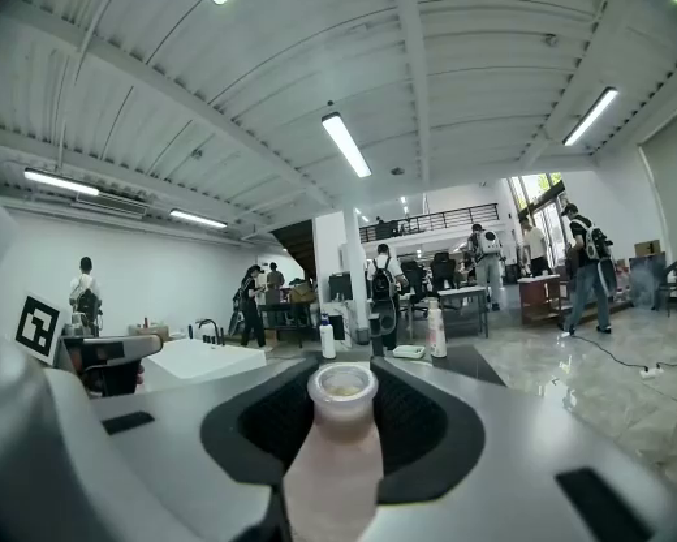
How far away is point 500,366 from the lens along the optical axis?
1859 millimetres

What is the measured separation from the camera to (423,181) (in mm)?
3464

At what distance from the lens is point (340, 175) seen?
342.4 cm

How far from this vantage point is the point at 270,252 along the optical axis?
23.276 ft

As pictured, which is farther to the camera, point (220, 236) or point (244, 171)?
point (220, 236)

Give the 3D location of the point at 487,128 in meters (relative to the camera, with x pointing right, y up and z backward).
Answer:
(2.196, 2.092, -2.065)

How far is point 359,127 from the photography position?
87.17 inches

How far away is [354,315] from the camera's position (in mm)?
3841

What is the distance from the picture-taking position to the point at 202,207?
336.2 cm

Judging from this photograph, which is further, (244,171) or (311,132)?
(244,171)

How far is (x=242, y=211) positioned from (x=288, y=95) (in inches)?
124.42

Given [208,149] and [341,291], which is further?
[341,291]

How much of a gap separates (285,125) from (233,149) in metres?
0.861

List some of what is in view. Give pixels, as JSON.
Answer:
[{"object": "pale pink bottle", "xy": [333, 459]}]

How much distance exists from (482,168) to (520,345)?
3.309 meters

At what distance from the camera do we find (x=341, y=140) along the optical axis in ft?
6.430

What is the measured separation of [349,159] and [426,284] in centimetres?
303.6

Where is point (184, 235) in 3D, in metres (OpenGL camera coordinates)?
(-4.034, 0.902, -4.361)
